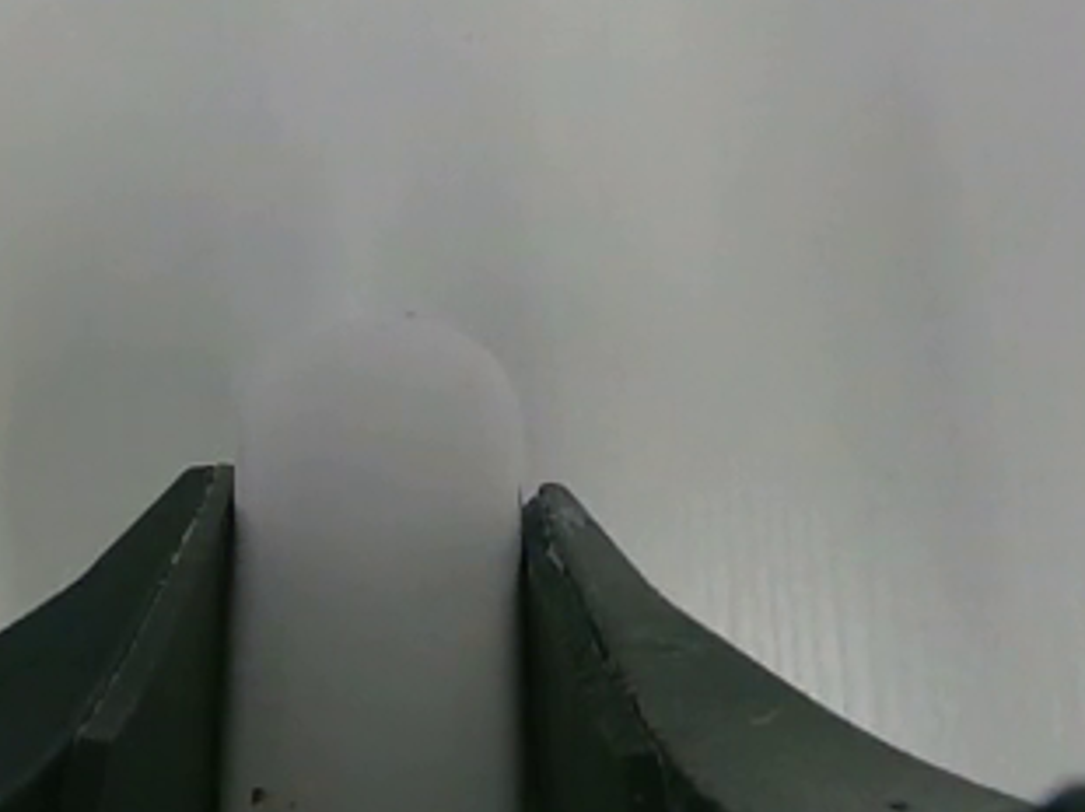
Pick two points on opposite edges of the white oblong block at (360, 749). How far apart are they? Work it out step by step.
True size ≈ 2.5 cm
Opposite edges: (229, 749), (519, 749)
Size in pixels = 519 - 229 = 290 px
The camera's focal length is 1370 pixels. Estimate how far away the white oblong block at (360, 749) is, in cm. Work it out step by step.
Depth = focal length × true size / size in pixels = 1370 × 2.5 / 290 = 11.8 cm
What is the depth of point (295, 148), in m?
0.217
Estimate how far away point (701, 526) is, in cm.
21.3
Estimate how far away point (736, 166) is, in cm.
22.3
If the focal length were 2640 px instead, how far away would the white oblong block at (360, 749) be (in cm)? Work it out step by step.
Depth = focal length × true size / size in pixels = 2640 × 2.5 / 290 = 22.8 cm
